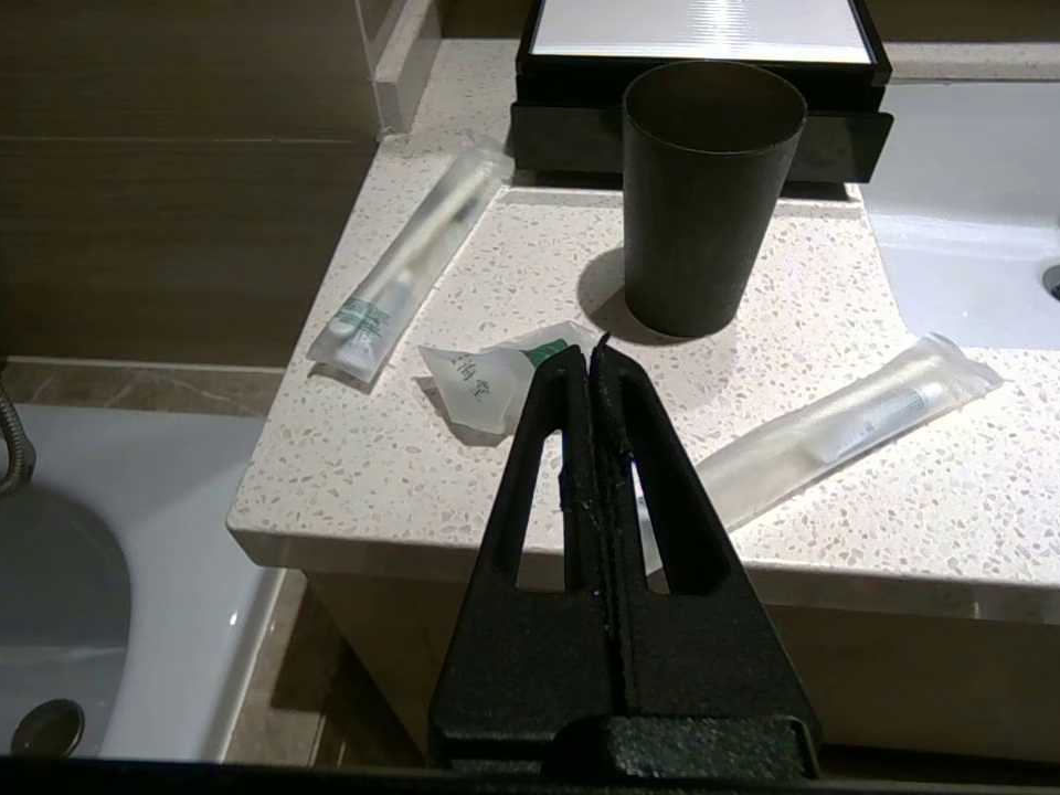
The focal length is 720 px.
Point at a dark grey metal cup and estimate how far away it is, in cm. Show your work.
Pixel: (717, 114)
Edges: (645, 325), (728, 62)
Size in pixels = √((728 - 645)² + (325 - 62)²) = 276 px
Actual size ≈ 12.5 cm
Distance from the camera = focal length × actual size / size in pixels = 720 × 12.5 / 276 = 32.6 cm
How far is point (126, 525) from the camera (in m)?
0.584
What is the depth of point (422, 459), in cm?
32.9
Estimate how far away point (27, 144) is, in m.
0.532
